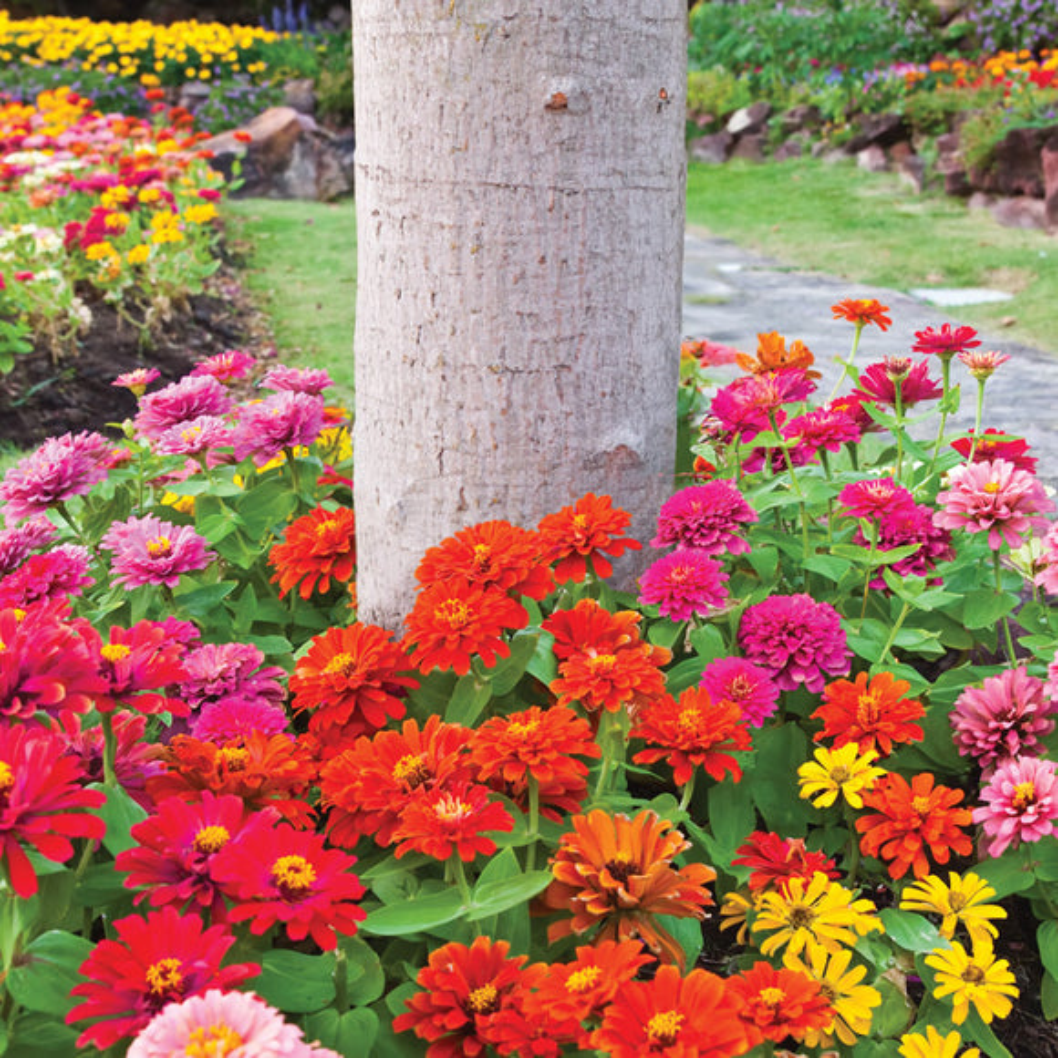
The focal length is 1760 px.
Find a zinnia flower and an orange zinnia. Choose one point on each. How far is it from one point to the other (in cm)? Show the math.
Zinnia flower: at (150, 973), depth ~ 74.6 cm
Orange zinnia: at (626, 881), depth ~ 82.4 cm
Gap in the image plane ~ 20.7 cm
Depth gap = 82.4 - 74.6 = 7.8 cm
Total distance = sqrt(gap in the image plane**2 + depth gap**2) = sqrt(20.7**2 + 7.8**2) = 22.1 cm
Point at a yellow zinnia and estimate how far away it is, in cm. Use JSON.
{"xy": [814, 916], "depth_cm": 88.9}
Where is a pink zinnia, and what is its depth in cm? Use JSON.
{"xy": [993, 502], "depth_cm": 98.4}
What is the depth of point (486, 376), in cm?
105.6
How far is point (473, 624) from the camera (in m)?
0.93
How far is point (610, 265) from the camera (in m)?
1.05
